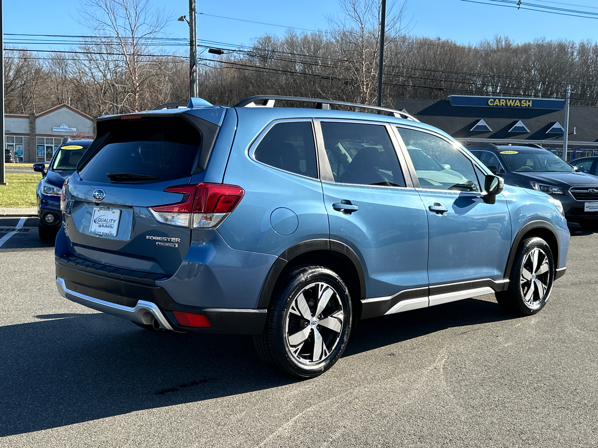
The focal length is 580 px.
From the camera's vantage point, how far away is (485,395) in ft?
12.2

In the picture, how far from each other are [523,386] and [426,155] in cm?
201

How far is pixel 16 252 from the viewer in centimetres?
912

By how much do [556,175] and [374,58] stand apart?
22029 millimetres

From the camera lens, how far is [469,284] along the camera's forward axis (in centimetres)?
499

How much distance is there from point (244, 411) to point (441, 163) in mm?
2746

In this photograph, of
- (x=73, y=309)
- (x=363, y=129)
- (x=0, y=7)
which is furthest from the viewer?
(x=0, y=7)

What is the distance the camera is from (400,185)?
456 centimetres

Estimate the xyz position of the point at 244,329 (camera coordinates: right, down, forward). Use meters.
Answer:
(-0.34, 0.67, 3.63)

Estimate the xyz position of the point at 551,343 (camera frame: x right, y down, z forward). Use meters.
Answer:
(2.11, 1.00, 4.82)

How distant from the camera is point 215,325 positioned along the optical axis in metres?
3.56

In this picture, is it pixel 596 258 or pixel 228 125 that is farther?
pixel 596 258

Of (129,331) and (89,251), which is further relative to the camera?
(129,331)

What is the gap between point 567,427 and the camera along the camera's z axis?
10.7 feet

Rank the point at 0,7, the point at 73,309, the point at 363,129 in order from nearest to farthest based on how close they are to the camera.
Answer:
the point at 363,129 < the point at 73,309 < the point at 0,7

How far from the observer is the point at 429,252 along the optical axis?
4629 mm

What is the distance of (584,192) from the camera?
11.9m

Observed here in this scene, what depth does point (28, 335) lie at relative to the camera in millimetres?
4875

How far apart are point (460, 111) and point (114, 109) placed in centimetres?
3061

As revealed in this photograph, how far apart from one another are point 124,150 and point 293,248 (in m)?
1.42

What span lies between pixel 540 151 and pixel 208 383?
11.9 m

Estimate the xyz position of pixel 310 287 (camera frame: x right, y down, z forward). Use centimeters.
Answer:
(8, 43, 393)

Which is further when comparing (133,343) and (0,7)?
(0,7)
